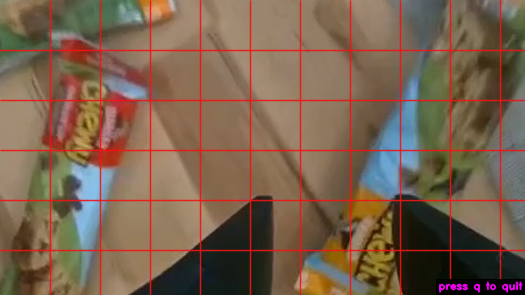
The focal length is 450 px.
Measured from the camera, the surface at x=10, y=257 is 194mm away.
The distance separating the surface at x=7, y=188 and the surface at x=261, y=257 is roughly 169mm.
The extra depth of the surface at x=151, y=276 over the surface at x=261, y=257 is 107mm.
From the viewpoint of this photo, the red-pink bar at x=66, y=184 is 182mm away.
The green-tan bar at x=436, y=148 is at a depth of 142mm.
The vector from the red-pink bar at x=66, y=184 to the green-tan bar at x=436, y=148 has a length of 139mm.
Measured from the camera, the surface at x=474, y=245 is 74mm away.
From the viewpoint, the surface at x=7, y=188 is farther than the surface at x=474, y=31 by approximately 72mm.
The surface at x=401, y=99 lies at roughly 147mm from the camera.
